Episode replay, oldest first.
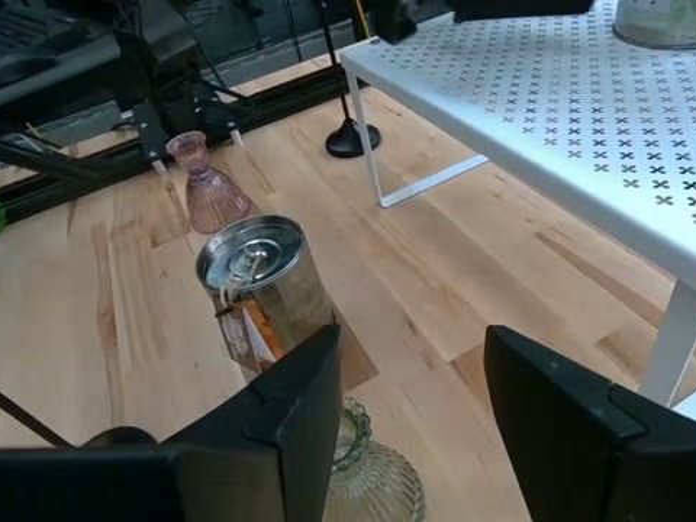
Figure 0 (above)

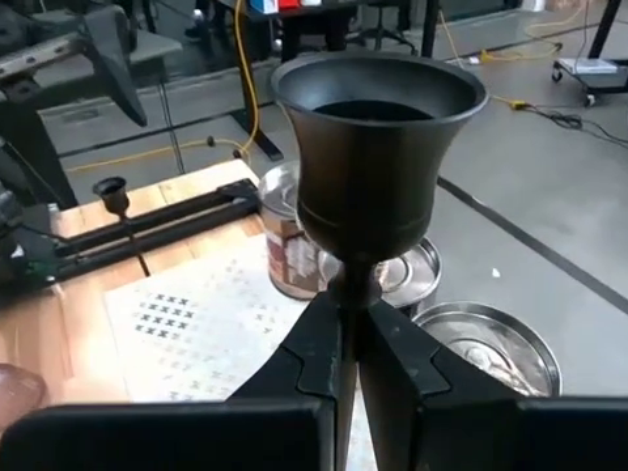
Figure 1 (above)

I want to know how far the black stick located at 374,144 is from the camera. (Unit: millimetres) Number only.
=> 71
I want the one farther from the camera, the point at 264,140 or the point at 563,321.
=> point at 264,140
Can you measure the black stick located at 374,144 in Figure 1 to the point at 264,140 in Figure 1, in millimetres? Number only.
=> 2849
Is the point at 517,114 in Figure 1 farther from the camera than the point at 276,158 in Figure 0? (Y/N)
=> Y
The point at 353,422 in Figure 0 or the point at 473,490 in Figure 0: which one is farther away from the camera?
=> point at 473,490 in Figure 0
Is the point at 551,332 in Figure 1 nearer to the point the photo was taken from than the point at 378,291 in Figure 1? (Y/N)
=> N
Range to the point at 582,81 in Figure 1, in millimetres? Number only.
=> 3061
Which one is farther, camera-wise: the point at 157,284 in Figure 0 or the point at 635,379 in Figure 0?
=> point at 157,284 in Figure 0
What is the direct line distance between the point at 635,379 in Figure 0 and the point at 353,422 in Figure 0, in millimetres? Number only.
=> 196
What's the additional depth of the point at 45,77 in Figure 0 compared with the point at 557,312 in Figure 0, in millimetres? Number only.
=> 504
